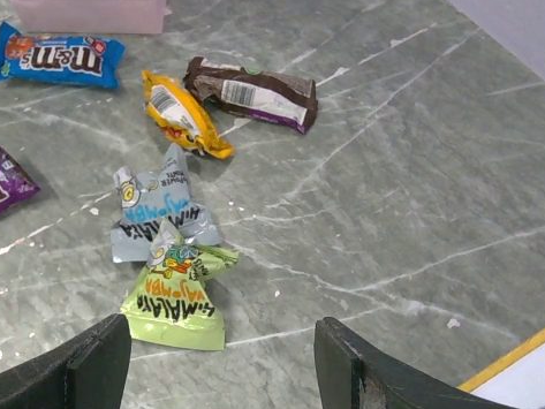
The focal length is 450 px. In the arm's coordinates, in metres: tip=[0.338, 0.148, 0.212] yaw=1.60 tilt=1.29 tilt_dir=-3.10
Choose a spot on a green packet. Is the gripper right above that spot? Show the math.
Green packet: pixel (167, 308)
Going straight down, the gripper lands at: (240, 401)
Error right in the picture ≈ -0.057 m
Error up in the picture ≈ 0.069 m
Picture right, in the arm's axes = (cos(yaw), sin(yaw)) = (cos(1.60), sin(1.60)) = (-0.029, 1.000)
Picture up, in the arm's axes = (-sin(yaw), cos(yaw)) = (-1.000, -0.029)
Move = error right × picture right + error up × picture up = -0.057 × (-0.029, 1.000) + 0.069 × (-1.000, -0.029) = (-0.067, -0.059) m
Target = tip + move = (0.338, 0.148) + (-0.067, -0.059) = (0.271, 0.089) m
Distance to move = √((-0.067)² + (-0.059)²) = 0.089 m
Lined up (within 0.02 m)? 0.089 ≥ 0.02, so no
